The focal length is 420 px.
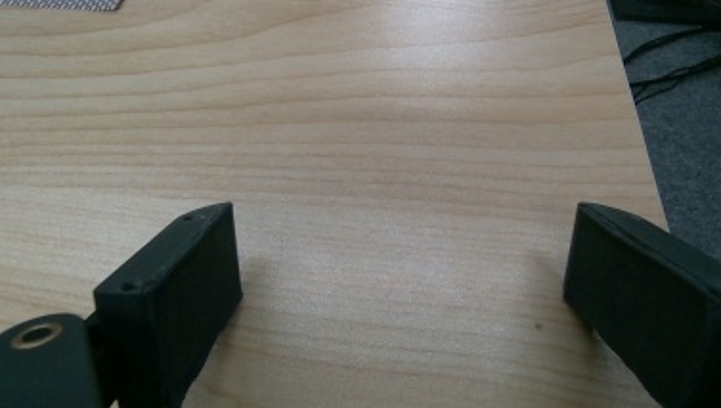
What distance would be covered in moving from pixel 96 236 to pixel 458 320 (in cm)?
9.6

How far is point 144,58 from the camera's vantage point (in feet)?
0.46

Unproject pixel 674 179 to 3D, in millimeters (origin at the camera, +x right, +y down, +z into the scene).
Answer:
(672, -53, 870)

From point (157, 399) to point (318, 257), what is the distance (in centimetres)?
5.0

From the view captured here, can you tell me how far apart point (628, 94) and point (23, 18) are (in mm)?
211

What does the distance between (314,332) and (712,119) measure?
1197 millimetres

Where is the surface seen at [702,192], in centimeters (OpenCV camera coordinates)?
(71.8, -2.4, 85.1)

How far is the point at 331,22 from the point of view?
14.8 cm

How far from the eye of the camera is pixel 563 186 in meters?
0.12

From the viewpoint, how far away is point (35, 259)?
108 millimetres

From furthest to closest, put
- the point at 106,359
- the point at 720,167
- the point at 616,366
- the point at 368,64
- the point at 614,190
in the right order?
the point at 720,167, the point at 368,64, the point at 614,190, the point at 616,366, the point at 106,359

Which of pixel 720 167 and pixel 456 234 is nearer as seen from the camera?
pixel 456 234

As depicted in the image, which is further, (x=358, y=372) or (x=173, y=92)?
(x=173, y=92)

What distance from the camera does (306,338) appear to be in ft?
0.32

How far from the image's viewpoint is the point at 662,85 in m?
0.99

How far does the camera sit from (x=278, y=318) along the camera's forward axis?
100 mm

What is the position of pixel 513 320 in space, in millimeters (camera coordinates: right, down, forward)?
(37, 28, 98)

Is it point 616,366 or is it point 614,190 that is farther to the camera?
point 614,190

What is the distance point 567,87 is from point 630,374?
86mm

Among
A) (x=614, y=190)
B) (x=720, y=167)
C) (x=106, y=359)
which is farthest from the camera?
(x=720, y=167)

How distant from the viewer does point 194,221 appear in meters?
0.08

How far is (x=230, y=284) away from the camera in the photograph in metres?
0.09
